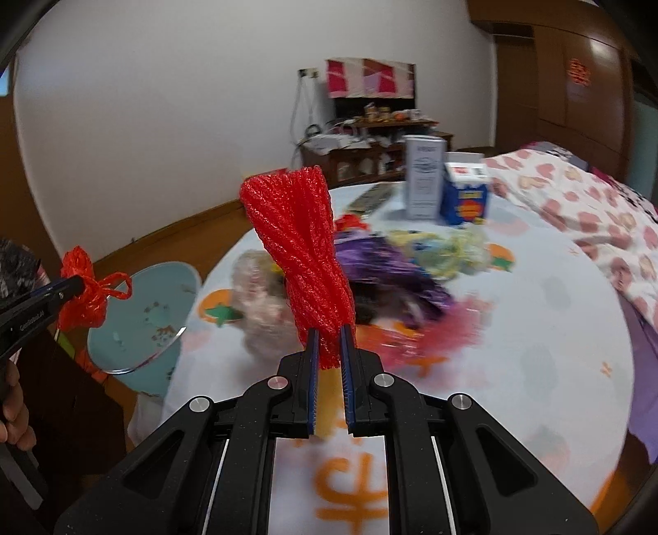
the surface at (375,256) ↔ the surface at (351,68) distance: 2135 mm
z offset the surface at (388,66) from the surface at (384,287): 1434 mm
camera range to the surface at (351,68): 1590 mm
the surface at (306,148) farther than the surface at (375,256) by: 1666 mm
the surface at (462,210) depth value: 349 mm
